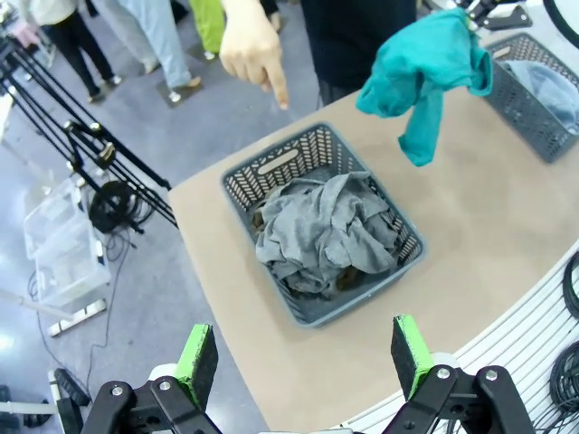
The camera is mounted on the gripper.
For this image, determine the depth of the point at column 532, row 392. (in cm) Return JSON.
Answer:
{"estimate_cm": 51.4}
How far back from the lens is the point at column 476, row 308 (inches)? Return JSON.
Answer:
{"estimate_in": 19.9}
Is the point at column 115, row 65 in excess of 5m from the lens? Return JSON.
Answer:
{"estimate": false}
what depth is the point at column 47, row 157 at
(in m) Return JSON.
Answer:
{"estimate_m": 2.234}
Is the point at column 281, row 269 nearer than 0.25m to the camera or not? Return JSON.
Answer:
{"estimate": false}
